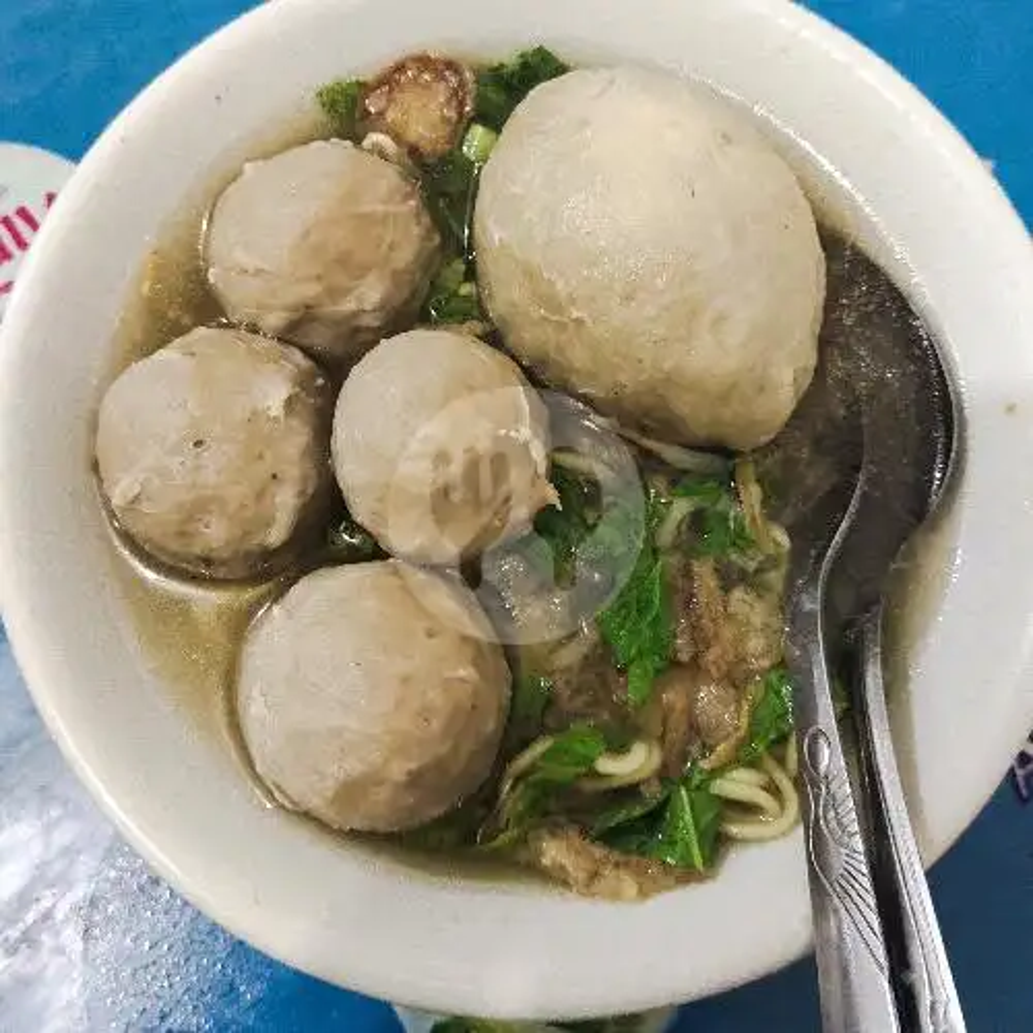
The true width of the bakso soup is 14.7 cm.
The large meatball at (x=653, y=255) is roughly 5.8 cm across.
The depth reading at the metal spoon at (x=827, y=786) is 31.1 cm.
